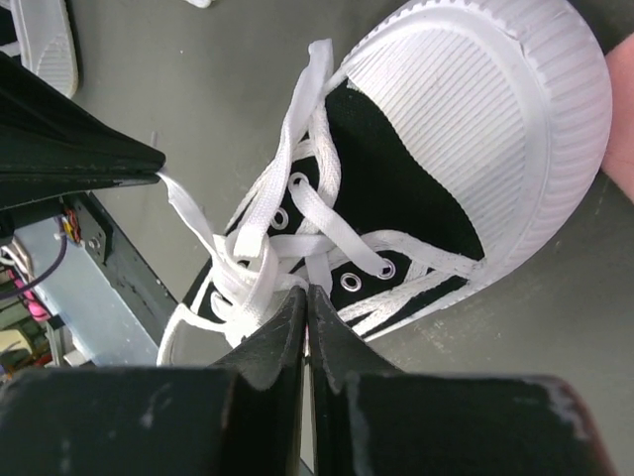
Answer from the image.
I'd like to know which is nearer the camera: the spot at pixel (158, 164) or the spot at pixel (141, 361). Answer in a sentence.
Of the spot at pixel (158, 164) and the spot at pixel (141, 361), the camera is closer to the spot at pixel (158, 164).
Work out how far the spot at pixel (576, 18) is from the spot at pixel (54, 296). Report lengths in inches. Answer in a sentence.
The spot at pixel (576, 18) and the spot at pixel (54, 296) are 34.7 inches apart.
Give a pixel on a white toe cap, and its distance along the optical axis in inches.
(495, 119), 4.1 inches
